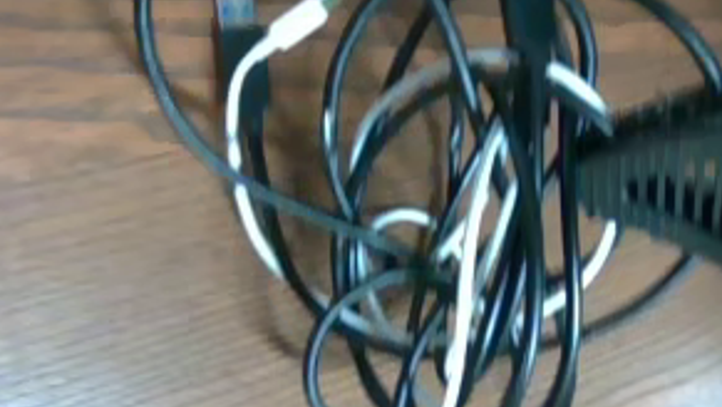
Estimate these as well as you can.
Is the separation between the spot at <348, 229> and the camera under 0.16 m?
no
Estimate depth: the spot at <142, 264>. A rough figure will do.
That's 26 cm.
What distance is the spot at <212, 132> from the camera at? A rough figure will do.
Estimated at 27 cm.
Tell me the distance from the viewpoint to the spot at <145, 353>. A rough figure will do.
Roughly 26 cm from the viewpoint.
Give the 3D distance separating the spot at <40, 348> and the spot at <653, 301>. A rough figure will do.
I get 27 cm.
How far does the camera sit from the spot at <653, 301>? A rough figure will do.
The depth is 38 cm.
